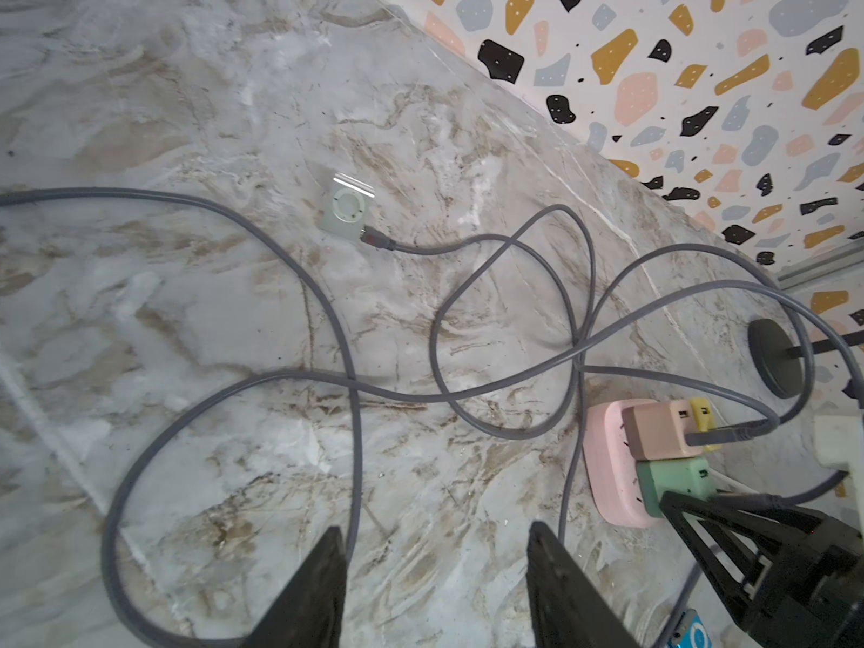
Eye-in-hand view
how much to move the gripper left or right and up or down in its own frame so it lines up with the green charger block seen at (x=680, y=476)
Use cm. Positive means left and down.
(-18.5, 12.3)
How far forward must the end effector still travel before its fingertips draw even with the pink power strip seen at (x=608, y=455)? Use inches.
6.5
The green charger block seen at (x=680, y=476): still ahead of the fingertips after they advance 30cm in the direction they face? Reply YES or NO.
NO.
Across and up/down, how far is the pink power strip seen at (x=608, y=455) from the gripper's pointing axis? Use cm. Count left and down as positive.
(-14.5, 13.1)
